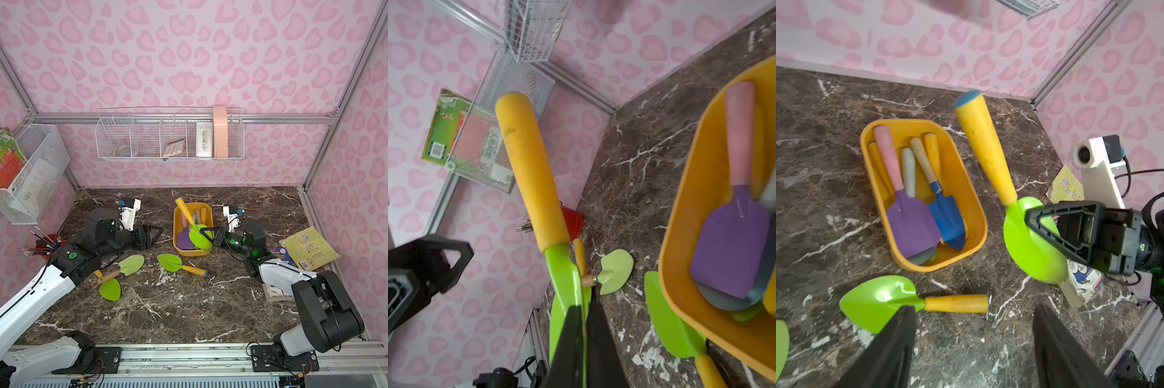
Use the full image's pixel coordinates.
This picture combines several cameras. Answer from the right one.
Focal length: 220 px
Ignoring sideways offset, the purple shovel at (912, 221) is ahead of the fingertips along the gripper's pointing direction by 23.3 cm.
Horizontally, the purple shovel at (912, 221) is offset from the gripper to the left.
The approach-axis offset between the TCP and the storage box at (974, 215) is 27.3 cm.
